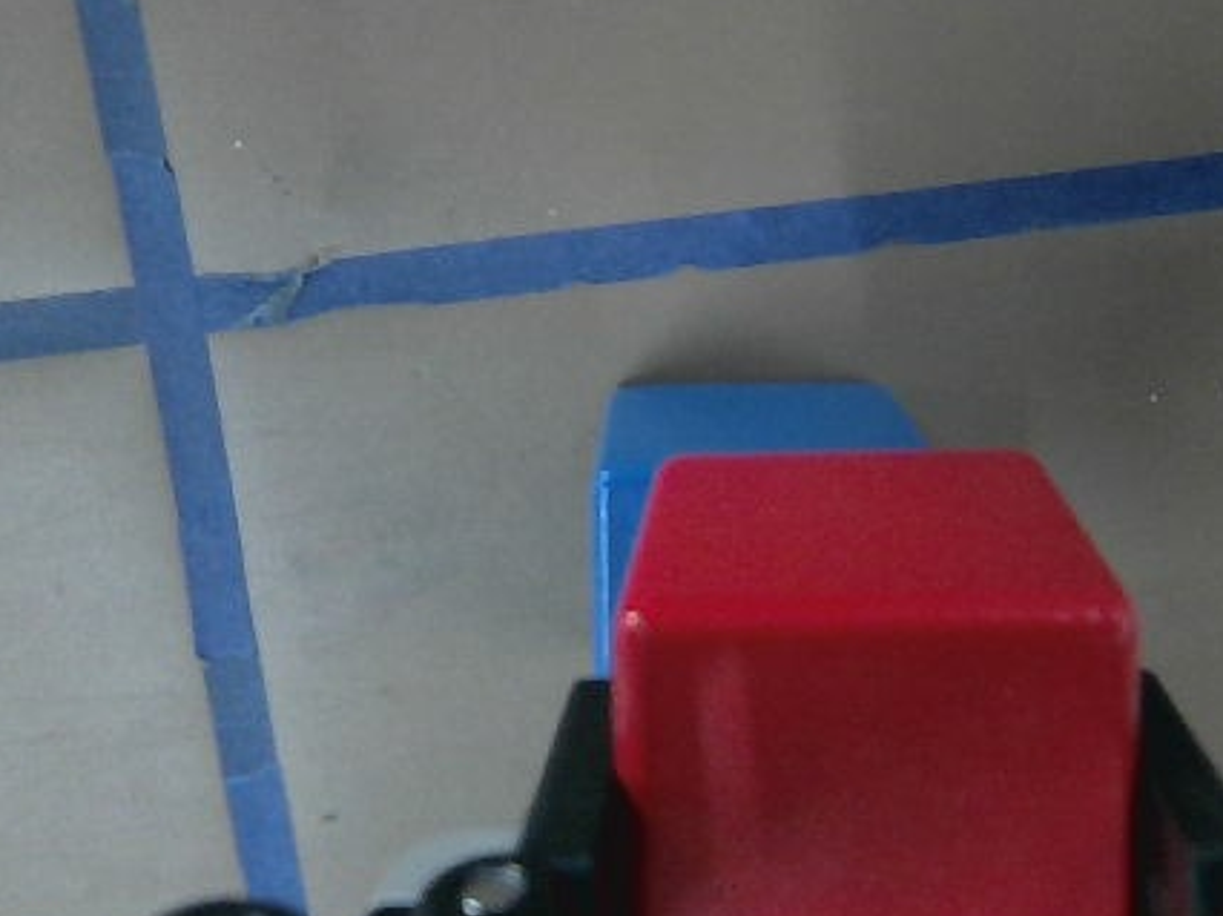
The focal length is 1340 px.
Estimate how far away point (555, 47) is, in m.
0.22
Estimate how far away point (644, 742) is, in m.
0.12
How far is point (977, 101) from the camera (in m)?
0.23
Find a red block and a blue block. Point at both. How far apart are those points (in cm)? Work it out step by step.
Red block: pixel (879, 650), depth ≈ 12.1 cm
Blue block: pixel (655, 420), depth ≈ 20.8 cm
Gap in the image plane ≈ 2.9 cm
Depth gap = 20.8 - 12.1 = 8.7 cm
Straight-line distance = √(gap in the image plane² + depth gap²) = √(2.9² + 8.7²) = 9.2 cm
